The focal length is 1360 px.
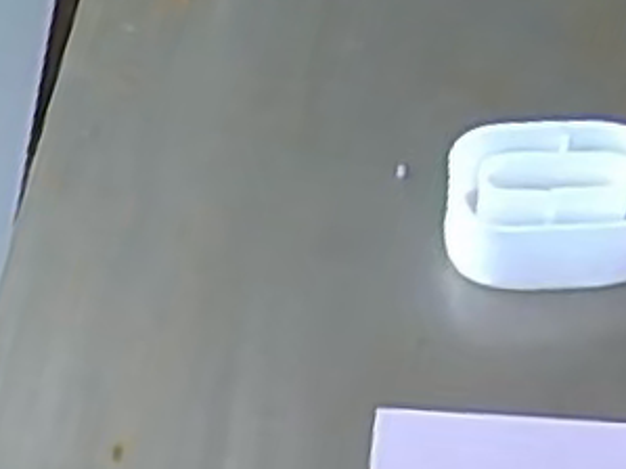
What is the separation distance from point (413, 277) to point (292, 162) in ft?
0.27

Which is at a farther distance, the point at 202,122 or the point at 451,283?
the point at 202,122

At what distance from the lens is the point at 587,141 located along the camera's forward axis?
528mm

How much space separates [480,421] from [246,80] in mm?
199

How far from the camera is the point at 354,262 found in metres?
0.56

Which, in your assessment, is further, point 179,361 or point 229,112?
point 229,112

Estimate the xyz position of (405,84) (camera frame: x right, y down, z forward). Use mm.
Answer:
(41, -66, 600)

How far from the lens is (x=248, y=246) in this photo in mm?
570

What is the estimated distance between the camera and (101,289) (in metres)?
0.56

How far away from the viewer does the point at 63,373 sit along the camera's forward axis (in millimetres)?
529

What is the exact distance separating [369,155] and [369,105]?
2.7 cm

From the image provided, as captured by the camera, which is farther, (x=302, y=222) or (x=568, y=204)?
(x=302, y=222)

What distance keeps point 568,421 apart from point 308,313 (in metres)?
0.11

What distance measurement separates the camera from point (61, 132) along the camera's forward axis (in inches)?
23.74

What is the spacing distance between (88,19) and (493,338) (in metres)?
0.24

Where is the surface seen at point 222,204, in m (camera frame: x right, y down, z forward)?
(-0.039, -0.013, 0.583)

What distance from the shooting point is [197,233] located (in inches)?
22.73

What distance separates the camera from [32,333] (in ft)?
1.78

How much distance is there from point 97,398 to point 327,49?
0.20m

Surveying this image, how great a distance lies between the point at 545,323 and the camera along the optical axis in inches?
21.15

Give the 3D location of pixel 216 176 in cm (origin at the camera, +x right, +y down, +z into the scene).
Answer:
(-4.2, -2.5, 59.2)
